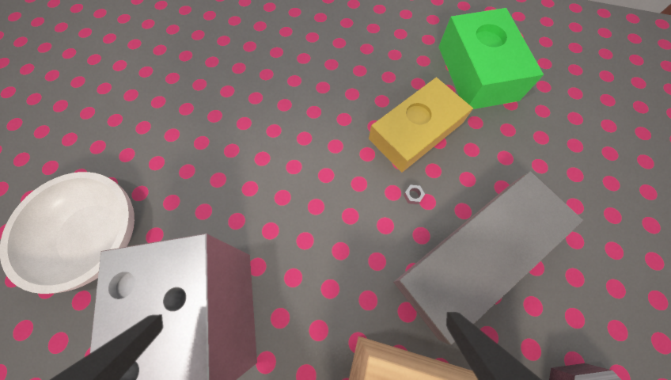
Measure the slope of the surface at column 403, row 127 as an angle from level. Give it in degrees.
0
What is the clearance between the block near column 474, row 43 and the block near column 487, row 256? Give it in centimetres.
7.1
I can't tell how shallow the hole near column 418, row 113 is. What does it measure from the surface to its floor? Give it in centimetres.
0.4
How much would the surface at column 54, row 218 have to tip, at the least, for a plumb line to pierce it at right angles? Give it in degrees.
33
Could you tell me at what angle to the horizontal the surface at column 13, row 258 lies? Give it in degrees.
84
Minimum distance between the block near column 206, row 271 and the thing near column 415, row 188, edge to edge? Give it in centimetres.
12.3
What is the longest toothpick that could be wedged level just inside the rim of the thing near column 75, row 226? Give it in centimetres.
7.3
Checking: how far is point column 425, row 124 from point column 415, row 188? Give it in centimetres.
4.9
